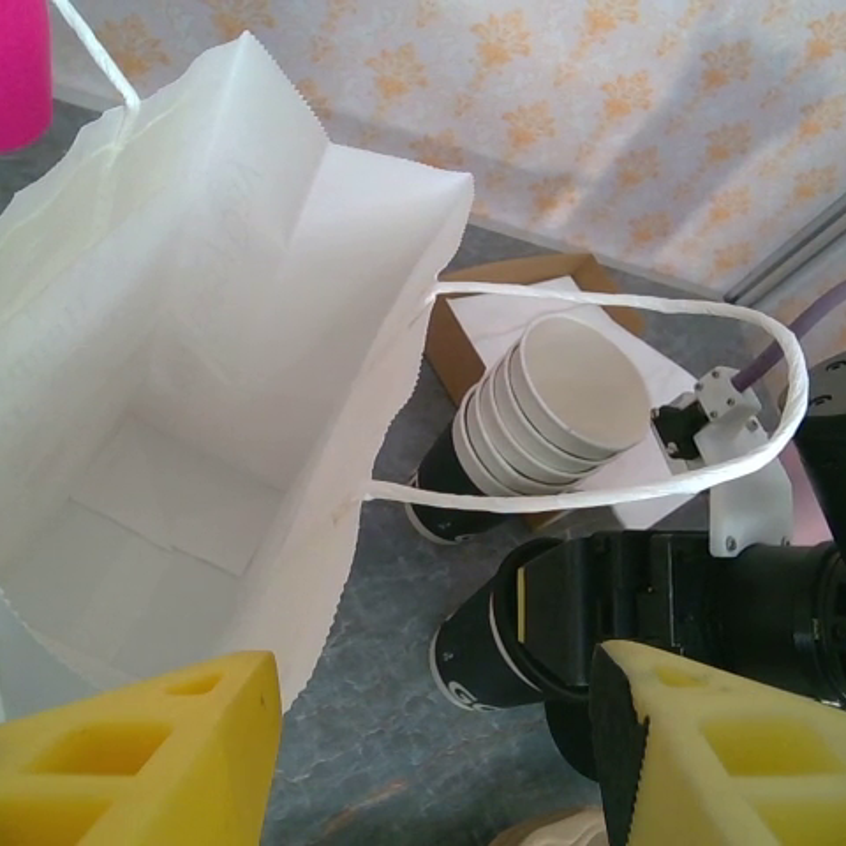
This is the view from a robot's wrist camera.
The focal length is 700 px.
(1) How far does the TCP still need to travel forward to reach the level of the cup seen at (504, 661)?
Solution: 20.5 centimeters
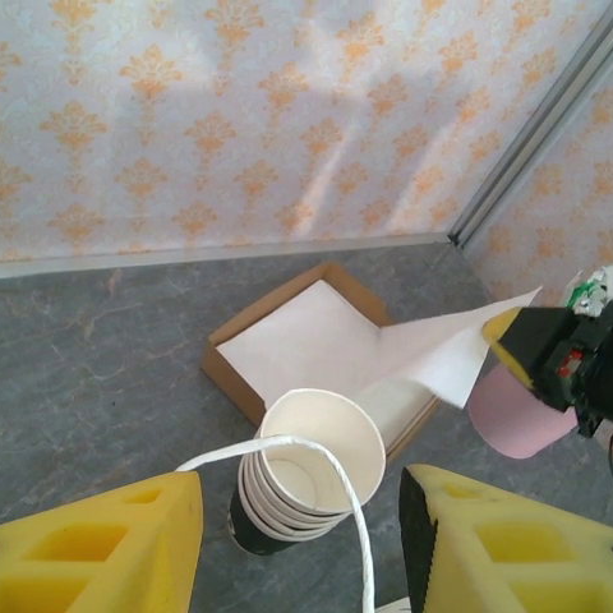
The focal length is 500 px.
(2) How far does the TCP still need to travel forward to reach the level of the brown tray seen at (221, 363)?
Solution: 36.4 centimeters
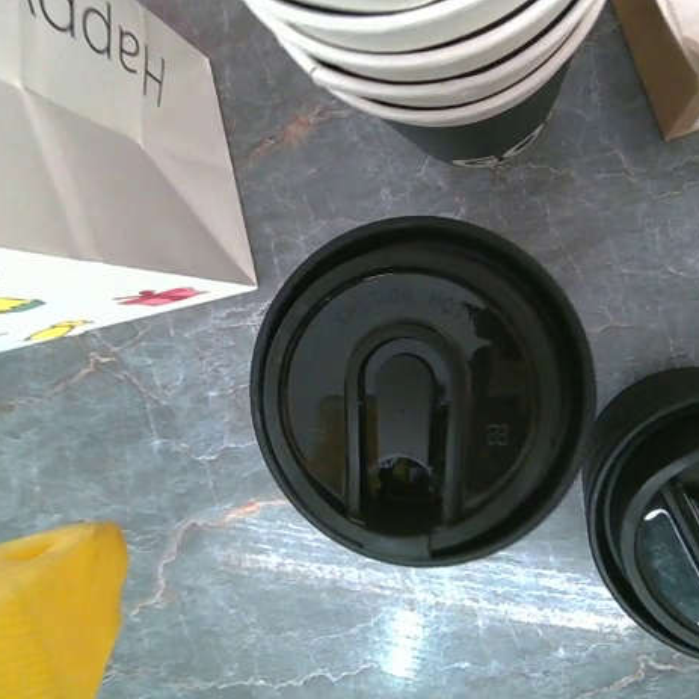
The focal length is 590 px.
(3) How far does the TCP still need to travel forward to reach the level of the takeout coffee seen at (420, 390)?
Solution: 4.7 centimeters
